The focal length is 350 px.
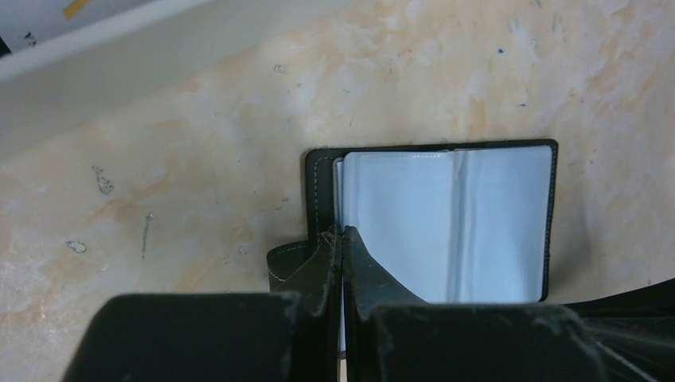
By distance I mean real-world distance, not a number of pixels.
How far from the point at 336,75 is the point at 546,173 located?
14.2 cm

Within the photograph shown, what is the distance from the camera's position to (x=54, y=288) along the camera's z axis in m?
0.123

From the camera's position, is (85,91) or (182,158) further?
(182,158)

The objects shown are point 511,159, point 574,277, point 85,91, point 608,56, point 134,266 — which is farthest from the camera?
point 574,277

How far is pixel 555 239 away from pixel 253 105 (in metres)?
0.209

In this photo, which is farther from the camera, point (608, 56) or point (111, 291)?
point (608, 56)

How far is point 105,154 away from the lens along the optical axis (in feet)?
0.402

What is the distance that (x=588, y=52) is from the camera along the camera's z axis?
0.697 feet

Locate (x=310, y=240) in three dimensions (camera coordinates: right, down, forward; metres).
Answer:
(-0.015, 0.023, 0.157)

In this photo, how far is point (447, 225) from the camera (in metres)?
0.180

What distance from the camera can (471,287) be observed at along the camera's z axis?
0.192 metres

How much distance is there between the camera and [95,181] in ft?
0.402

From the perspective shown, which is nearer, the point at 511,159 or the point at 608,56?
the point at 511,159

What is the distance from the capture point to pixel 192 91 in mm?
130

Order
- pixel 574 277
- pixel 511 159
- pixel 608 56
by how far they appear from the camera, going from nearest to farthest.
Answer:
pixel 511 159 → pixel 608 56 → pixel 574 277

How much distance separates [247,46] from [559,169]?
0.654ft

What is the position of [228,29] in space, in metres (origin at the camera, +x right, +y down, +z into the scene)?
(-0.043, -0.061, 0.128)

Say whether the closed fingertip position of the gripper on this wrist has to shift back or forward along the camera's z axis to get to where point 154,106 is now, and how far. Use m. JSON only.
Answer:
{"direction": "back", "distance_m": 0.023}

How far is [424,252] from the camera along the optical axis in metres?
0.177

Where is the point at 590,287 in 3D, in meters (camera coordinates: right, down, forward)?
(0.183, 0.072, 0.252)

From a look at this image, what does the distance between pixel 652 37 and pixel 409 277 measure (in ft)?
0.792

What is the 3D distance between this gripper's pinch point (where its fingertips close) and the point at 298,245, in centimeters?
2.2

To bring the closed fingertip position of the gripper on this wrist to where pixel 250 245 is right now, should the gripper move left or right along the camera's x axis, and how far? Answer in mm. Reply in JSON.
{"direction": "left", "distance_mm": 40}

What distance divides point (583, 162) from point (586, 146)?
0.44 inches

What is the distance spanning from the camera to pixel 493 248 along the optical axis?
19.5 centimetres

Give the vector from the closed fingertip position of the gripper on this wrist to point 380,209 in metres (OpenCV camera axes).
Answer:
(0.018, -0.010, 0.015)

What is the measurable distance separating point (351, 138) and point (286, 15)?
0.057m
